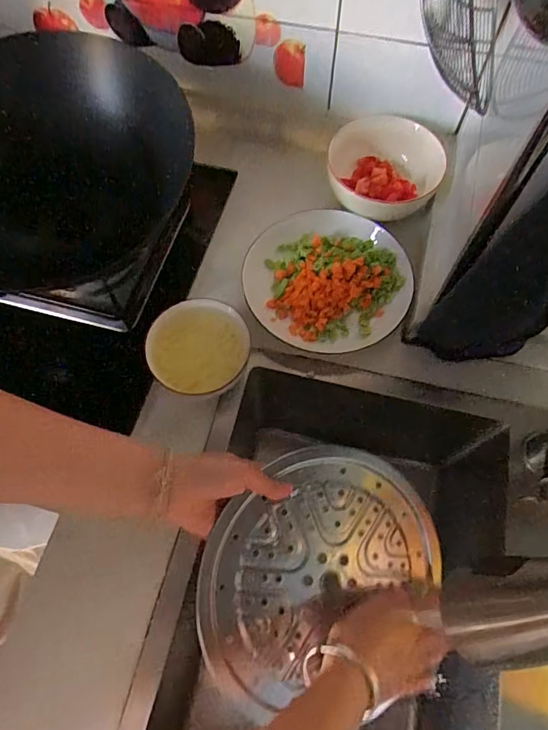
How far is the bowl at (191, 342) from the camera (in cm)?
51.6
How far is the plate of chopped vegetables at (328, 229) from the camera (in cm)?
57.8
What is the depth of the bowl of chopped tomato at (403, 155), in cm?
61.9
